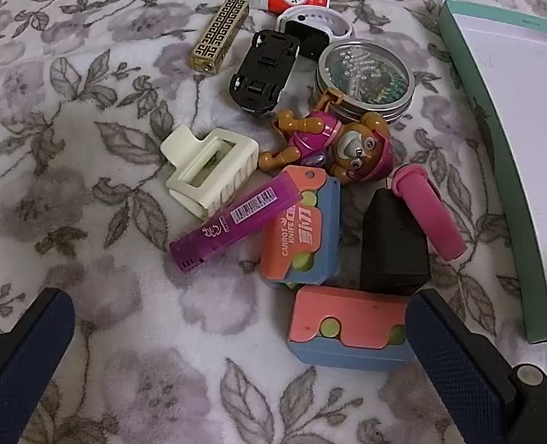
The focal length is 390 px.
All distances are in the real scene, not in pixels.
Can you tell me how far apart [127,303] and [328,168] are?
0.144 metres

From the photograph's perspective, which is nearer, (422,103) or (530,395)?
(530,395)

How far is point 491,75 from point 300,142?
0.203 meters

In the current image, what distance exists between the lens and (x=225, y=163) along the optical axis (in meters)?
0.217

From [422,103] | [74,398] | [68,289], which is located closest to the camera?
[74,398]

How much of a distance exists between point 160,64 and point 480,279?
280mm

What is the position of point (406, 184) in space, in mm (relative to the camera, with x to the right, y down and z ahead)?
(69, -18, 196)

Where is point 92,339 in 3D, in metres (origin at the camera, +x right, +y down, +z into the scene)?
(-0.101, 0.070, 0.202)

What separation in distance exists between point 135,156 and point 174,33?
122mm

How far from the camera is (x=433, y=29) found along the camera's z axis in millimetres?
311

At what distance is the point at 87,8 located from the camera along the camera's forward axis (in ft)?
1.032

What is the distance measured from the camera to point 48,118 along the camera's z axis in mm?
259

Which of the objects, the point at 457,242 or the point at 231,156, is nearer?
the point at 457,242

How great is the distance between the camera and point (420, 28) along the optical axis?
311 mm

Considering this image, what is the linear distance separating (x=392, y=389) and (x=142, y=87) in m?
0.266

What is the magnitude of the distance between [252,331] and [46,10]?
37.1cm

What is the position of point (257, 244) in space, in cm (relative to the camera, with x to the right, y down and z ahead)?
(-0.9, 1.3, 22.9)

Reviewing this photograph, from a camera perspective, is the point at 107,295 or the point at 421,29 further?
the point at 421,29

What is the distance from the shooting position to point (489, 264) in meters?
0.228

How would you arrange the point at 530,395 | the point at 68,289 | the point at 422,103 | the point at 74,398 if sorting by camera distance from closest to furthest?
the point at 530,395 < the point at 74,398 < the point at 68,289 < the point at 422,103

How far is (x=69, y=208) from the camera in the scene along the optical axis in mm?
232

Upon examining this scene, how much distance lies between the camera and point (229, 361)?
203 millimetres

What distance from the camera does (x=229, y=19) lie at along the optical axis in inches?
11.21
